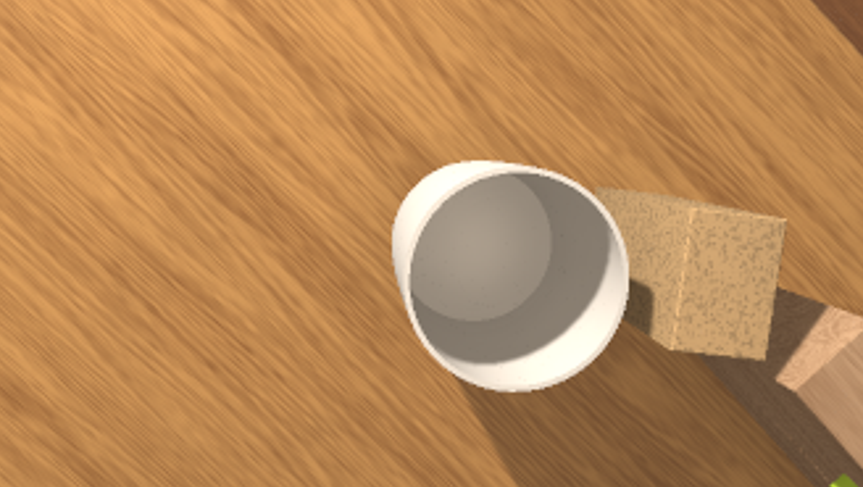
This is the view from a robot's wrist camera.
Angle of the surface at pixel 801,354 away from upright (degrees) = 0
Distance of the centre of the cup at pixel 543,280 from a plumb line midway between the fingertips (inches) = 2.5
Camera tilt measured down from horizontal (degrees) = 81
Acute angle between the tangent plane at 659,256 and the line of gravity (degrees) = 0
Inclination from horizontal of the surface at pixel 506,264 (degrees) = 0
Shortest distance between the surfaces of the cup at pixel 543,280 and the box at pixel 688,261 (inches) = 0.6
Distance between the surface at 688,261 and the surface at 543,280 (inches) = 5.8
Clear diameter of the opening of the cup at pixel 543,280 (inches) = 3.6
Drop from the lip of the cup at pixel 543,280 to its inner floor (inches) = 5.1
